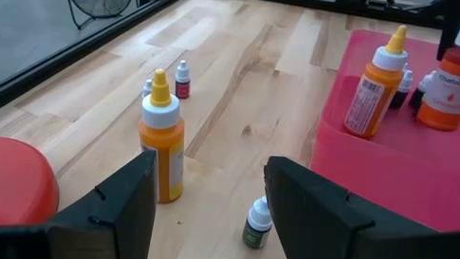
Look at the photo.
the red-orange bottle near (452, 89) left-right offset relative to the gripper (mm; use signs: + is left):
-230
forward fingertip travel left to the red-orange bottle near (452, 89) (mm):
170
